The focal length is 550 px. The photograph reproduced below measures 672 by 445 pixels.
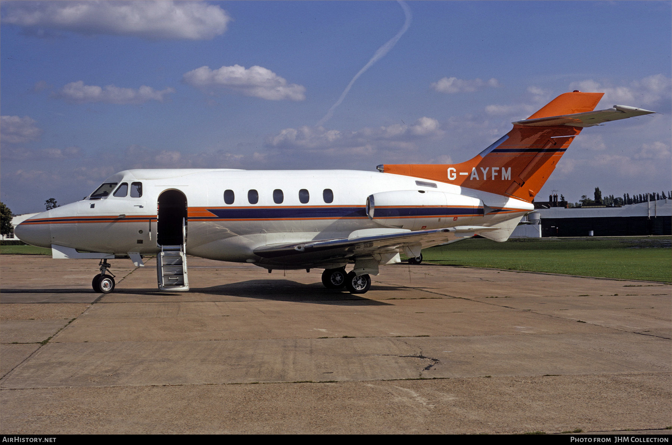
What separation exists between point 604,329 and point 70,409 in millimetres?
9135

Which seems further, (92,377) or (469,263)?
(469,263)

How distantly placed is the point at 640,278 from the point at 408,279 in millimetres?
8679

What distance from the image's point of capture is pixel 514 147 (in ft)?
59.5

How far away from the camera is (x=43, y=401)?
19.2ft

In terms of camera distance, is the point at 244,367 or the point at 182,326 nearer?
the point at 244,367

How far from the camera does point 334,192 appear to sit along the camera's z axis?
664 inches

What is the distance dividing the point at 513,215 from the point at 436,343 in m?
10.1

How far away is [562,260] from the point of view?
35.6 meters

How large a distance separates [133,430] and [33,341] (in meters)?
5.12

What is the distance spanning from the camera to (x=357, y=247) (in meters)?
15.2

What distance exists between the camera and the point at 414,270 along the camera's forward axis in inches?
1112

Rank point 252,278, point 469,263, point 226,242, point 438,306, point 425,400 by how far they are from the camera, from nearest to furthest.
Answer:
point 425,400 < point 438,306 < point 226,242 < point 252,278 < point 469,263

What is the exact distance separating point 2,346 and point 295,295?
8656mm

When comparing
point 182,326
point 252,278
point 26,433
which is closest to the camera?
point 26,433

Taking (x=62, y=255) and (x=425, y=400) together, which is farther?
(x=62, y=255)

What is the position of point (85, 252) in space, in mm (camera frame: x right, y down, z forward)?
(-7476, 896, 16484)

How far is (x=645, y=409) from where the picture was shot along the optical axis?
18.5ft

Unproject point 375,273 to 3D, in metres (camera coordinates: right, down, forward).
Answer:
(1.15, 1.50, 16.25)

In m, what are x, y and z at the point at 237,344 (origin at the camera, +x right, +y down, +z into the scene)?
(-1.61, 1.98, 9.01)

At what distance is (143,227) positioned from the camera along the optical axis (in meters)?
16.2

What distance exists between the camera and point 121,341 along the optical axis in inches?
363

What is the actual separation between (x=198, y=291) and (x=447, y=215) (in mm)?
8127
